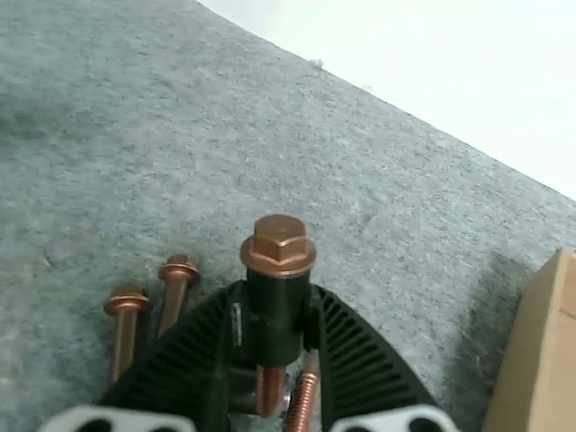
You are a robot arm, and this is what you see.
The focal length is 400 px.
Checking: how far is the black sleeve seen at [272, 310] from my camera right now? 115mm
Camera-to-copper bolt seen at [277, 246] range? 109mm
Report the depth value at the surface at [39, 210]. 213mm
